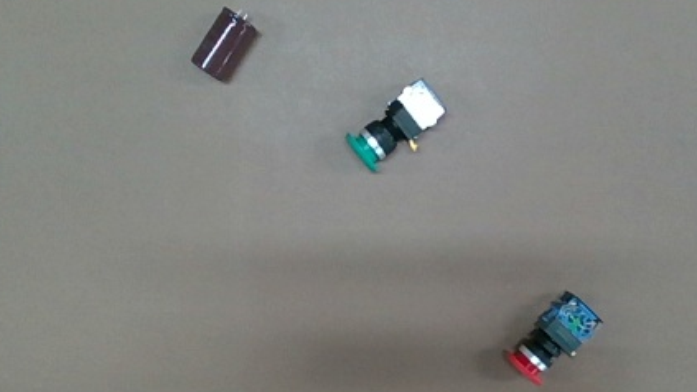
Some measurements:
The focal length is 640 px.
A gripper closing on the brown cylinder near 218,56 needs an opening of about 3.1 cm.
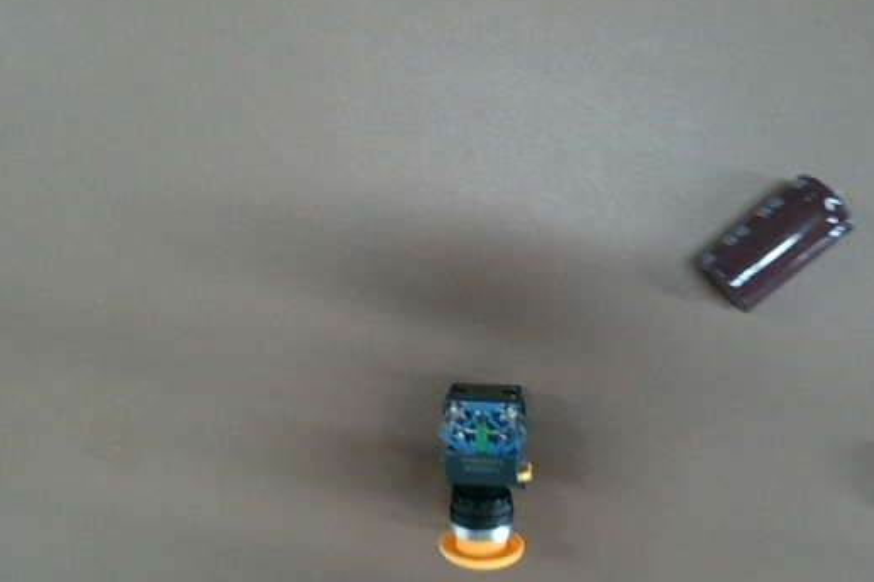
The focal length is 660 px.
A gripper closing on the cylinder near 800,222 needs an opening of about 3.0 cm.
